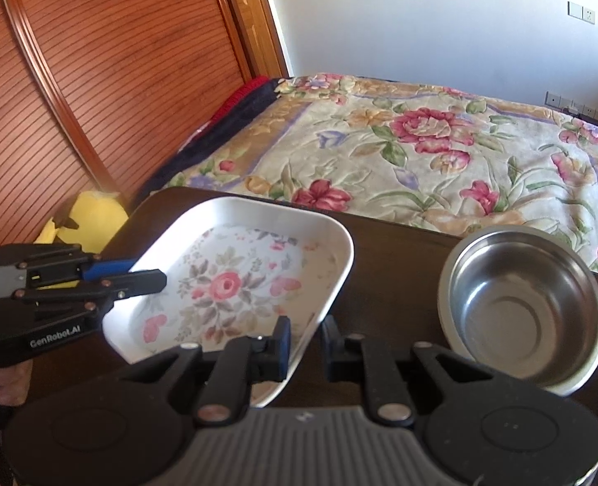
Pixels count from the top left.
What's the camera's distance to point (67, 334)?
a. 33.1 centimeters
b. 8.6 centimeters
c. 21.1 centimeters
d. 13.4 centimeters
d.
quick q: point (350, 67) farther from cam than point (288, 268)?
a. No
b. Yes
b.
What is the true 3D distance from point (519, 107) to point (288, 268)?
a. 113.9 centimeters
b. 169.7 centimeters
a.
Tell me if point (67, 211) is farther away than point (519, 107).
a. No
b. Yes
a.
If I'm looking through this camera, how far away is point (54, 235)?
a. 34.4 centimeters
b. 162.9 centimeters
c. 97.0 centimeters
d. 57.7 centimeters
d.
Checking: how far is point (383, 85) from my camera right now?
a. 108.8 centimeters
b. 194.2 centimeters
a.
